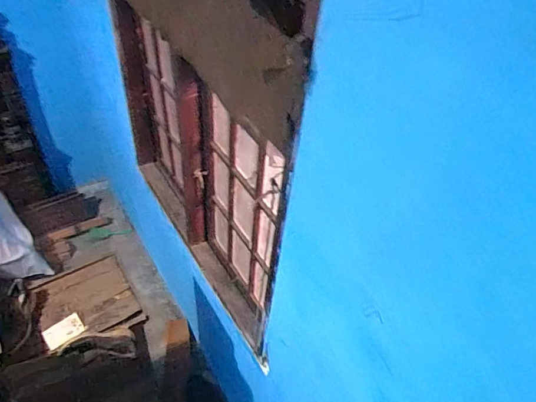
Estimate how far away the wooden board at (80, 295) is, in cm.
161.3
